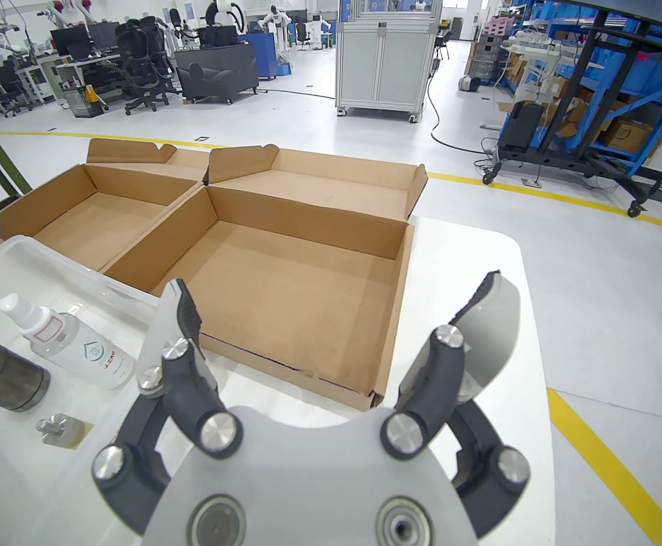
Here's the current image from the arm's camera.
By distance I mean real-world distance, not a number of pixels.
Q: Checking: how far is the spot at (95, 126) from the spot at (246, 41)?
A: 8.7 ft
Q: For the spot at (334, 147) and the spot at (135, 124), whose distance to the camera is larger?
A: the spot at (135, 124)
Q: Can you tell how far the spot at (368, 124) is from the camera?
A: 8.6 ft
